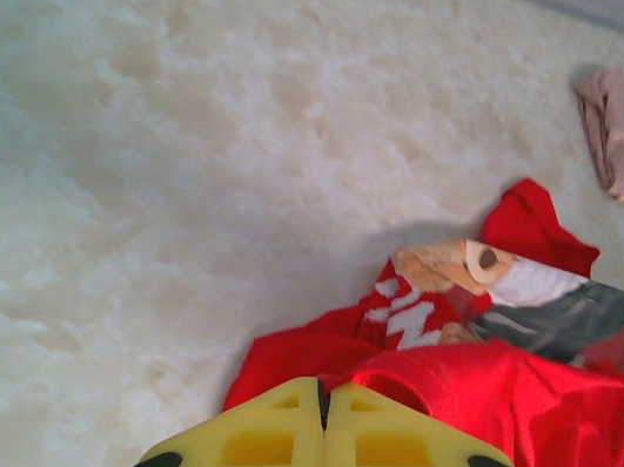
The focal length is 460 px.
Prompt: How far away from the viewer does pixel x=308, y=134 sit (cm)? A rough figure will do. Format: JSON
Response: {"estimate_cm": 41}

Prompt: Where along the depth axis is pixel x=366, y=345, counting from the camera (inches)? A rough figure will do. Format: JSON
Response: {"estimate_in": 13}

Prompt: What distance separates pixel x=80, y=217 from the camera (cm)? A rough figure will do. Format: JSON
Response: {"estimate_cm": 32}

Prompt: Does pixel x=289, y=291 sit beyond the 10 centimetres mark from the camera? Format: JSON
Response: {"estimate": true}

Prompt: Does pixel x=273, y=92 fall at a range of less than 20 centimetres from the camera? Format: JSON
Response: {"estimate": false}

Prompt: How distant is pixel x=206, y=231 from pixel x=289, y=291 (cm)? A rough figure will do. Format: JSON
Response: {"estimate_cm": 8}

